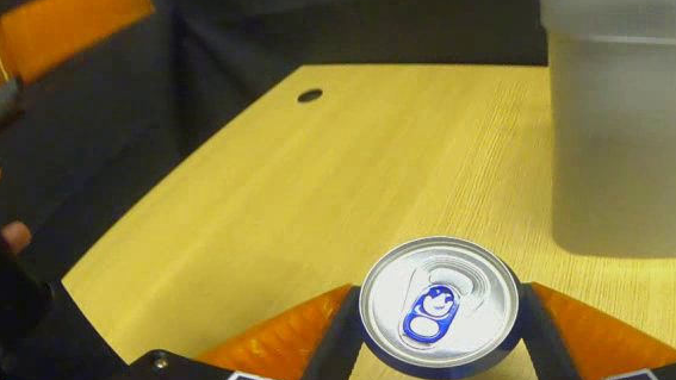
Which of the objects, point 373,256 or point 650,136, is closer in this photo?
point 650,136

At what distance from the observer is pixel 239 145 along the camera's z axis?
0.672m

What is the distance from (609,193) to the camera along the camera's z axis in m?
0.233

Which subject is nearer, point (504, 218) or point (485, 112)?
point (504, 218)

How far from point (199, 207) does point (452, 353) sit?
1.676 ft

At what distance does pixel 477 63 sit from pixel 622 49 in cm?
52.5

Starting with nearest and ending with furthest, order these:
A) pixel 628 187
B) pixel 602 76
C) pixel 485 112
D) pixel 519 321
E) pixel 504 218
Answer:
pixel 519 321, pixel 602 76, pixel 628 187, pixel 504 218, pixel 485 112

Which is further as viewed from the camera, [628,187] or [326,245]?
[326,245]

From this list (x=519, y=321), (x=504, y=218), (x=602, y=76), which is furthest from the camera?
(x=504, y=218)

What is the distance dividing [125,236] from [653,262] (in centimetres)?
71.9

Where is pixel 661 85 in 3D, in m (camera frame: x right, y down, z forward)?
(0.178, -0.061, 0.147)

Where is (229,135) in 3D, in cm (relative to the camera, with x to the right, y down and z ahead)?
(-21.5, -11.1, 71.4)

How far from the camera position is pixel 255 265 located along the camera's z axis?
0.440 m

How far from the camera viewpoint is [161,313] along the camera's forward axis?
0.421m

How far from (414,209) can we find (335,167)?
0.155 m

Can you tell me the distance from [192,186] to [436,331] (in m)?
0.570

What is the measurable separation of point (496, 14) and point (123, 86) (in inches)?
40.87

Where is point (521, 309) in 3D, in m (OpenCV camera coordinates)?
(0.068, 0.056, 0.130)

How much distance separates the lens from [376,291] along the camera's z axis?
0.145 m

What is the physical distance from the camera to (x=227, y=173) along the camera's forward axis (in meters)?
0.616

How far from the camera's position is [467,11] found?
0.554 m

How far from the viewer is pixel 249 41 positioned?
856 millimetres

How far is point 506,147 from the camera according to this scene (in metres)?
0.454
